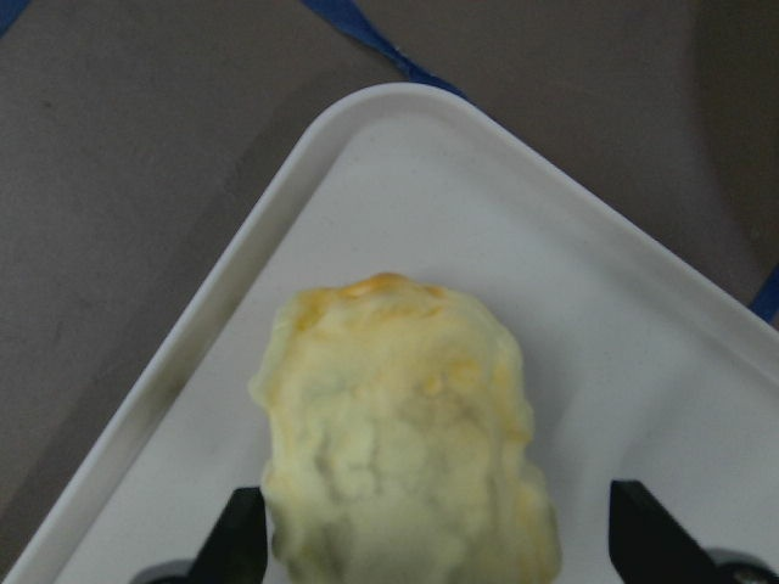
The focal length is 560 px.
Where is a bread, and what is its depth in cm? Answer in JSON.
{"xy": [398, 479], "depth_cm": 12.8}
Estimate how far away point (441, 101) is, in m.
0.161
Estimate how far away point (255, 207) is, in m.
0.155
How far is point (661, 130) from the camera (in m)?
0.182
